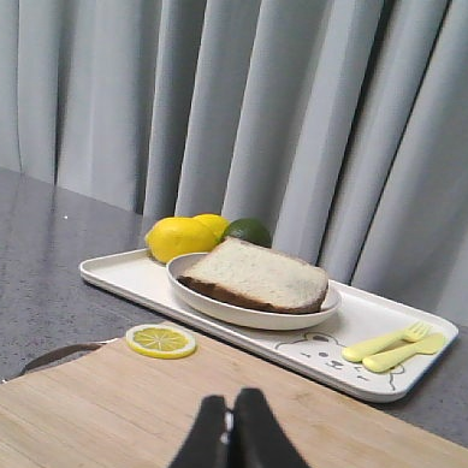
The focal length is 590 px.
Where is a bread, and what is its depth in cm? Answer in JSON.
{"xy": [248, 276], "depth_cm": 61.3}
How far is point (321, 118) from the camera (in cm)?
78.7
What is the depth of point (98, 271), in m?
0.675
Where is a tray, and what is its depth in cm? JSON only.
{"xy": [130, 276], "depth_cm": 68.7}
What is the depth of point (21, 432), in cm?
34.7
